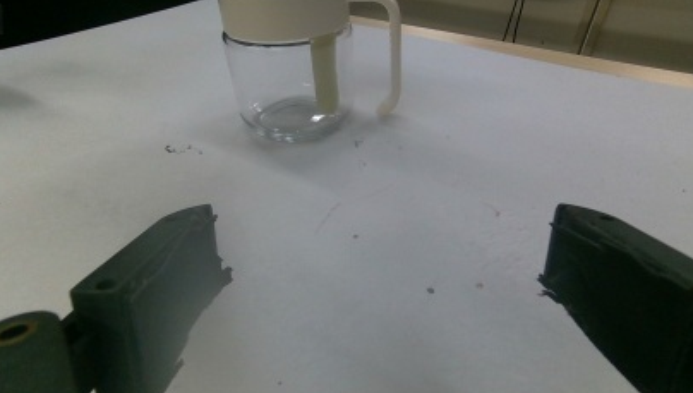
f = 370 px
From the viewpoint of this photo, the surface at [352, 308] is 16 centimetres away.
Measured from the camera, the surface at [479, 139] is 25 centimetres away.
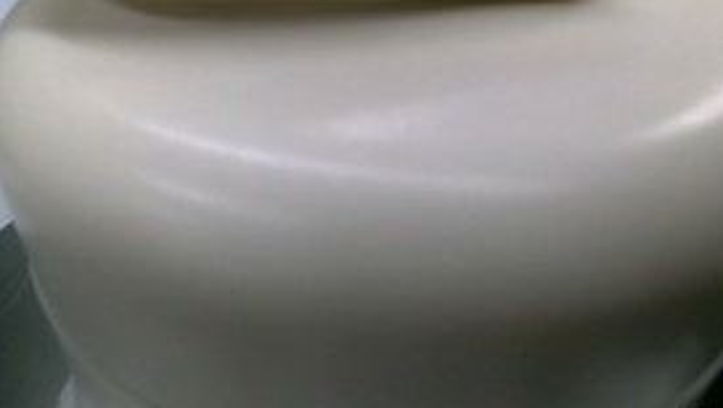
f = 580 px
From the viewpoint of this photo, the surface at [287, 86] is 5 centimetres away.
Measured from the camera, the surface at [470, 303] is 4 centimetres away.
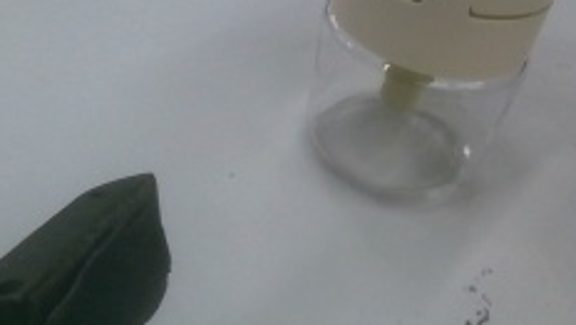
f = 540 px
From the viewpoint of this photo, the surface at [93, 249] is 7 centimetres away.
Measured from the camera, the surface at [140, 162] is 24 centimetres away.
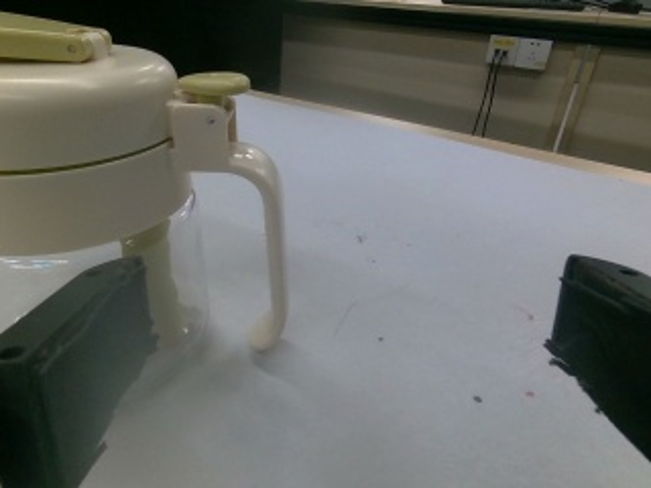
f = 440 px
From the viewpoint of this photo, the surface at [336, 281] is 23 centimetres away.
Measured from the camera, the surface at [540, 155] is 48 centimetres away.
